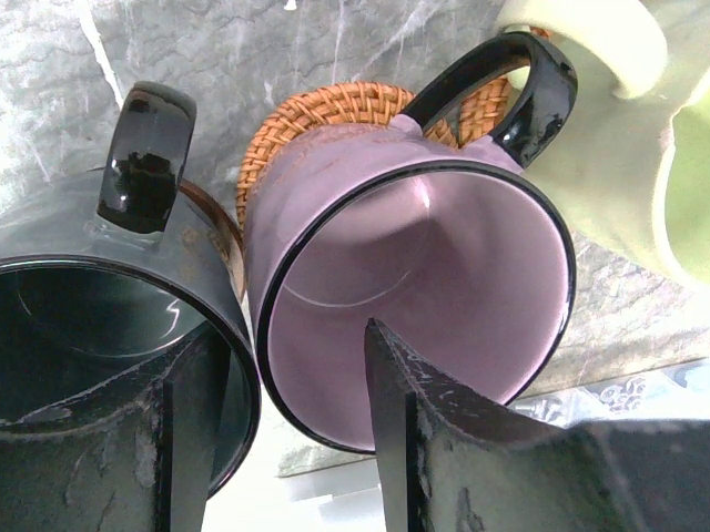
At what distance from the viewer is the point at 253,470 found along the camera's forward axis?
25.8 cm

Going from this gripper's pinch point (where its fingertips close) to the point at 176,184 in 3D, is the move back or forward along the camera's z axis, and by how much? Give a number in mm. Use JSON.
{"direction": "back", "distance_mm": 44}

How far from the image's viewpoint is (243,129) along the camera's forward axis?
0.184 m

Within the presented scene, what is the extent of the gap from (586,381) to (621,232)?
0.181 metres

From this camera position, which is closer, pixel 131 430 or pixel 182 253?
pixel 131 430

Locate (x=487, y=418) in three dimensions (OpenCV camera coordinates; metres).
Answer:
(0.020, 0.023, 0.074)

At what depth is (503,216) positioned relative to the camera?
0.145 m

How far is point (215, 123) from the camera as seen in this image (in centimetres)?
18.1

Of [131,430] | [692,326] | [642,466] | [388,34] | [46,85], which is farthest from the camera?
[692,326]

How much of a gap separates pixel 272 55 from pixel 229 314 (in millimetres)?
110

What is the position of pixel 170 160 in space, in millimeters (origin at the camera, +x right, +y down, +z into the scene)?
(-41, -23, 102)

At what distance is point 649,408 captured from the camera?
0.278 m

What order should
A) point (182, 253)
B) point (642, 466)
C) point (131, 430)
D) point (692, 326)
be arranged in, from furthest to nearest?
1. point (692, 326)
2. point (182, 253)
3. point (131, 430)
4. point (642, 466)

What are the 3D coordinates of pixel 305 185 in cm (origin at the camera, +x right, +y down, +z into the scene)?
(-1.3, -2.1, 12.4)

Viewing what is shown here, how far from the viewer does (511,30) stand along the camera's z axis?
0.438 ft

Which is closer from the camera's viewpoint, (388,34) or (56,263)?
(56,263)

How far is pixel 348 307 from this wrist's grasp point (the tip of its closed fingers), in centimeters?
6.3

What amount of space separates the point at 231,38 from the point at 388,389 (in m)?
0.139

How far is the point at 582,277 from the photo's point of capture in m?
0.264

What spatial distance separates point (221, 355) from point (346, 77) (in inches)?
4.73

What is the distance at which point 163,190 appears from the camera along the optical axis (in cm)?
10.3

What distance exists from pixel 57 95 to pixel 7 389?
0.334ft

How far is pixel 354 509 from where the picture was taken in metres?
0.248

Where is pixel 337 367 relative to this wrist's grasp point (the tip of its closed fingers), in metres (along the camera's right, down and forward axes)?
(0.012, 0.016, 0.013)

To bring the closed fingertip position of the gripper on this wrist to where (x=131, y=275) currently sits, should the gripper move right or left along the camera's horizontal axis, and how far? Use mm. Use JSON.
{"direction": "left", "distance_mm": 30}

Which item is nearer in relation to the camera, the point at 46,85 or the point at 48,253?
the point at 48,253
